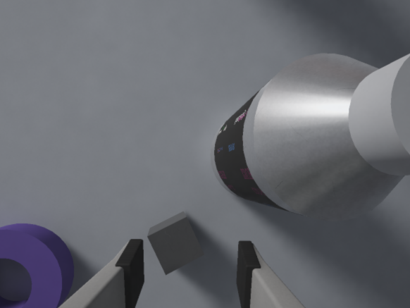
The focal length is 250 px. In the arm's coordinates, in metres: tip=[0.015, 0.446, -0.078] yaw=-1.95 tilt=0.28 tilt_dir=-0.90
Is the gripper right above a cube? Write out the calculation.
Cube: at (174, 242)
Where the gripper would land: (187, 251)
Offset right in the picture ~ -0.008 m
Offset up in the picture ~ 0.006 m
Picture right, in the arm's axes = (cos(yaw), sin(yaw)) = (cos(-1.95), sin(-1.95)) = (-0.370, -0.929)
Picture up, in the arm's axes = (-sin(yaw), cos(yaw)) = (0.929, -0.370)
Move = offset right * picture right + offset up * picture up = -0.008 * (-0.370, -0.929) + 0.006 * (0.929, -0.370) = (0.009, 0.005) m
Target = tip + move = (0.015, 0.446) + (0.009, 0.005) = (0.024, 0.451) m
Distance to move = sqrt(0.009**2 + 0.005**2) = 0.010 m
Lined up (within 0.02 m)? 0.010 < 0.02, so yes
